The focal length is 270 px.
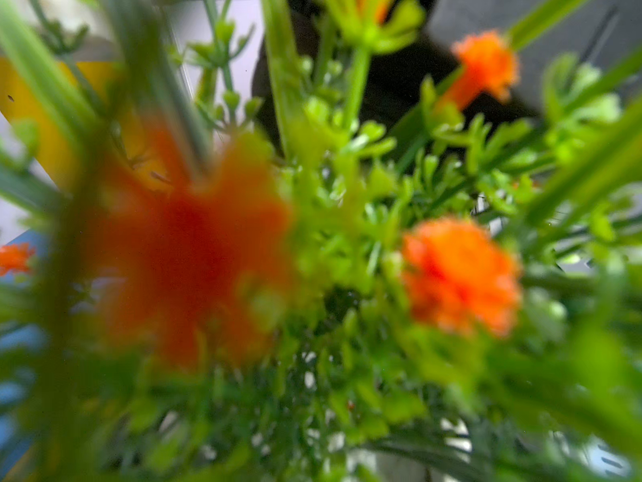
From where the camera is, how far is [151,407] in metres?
0.06

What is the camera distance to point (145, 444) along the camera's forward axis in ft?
0.22

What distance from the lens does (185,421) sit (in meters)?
0.07

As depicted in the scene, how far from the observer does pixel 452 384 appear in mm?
50

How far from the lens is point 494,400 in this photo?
0.05 metres

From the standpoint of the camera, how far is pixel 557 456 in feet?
0.21

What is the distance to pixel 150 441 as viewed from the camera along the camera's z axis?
0.07 metres

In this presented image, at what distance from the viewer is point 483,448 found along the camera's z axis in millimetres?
86

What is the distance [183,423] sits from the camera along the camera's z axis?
0.222 feet
